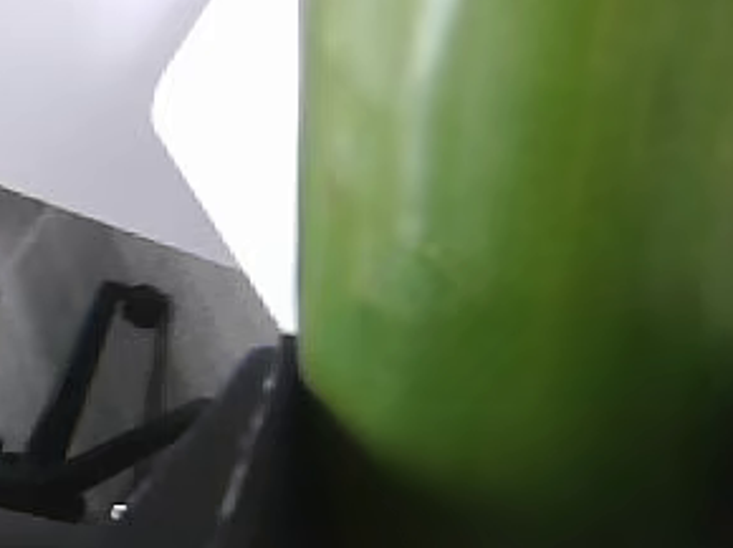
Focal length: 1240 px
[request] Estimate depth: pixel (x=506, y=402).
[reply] 9.5 centimetres
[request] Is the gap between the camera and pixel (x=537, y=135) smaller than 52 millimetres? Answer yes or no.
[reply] no
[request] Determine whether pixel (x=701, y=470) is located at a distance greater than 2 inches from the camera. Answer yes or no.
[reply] yes
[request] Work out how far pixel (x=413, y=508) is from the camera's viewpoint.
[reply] 10.4 centimetres
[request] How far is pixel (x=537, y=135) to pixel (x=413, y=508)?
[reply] 3.5 centimetres
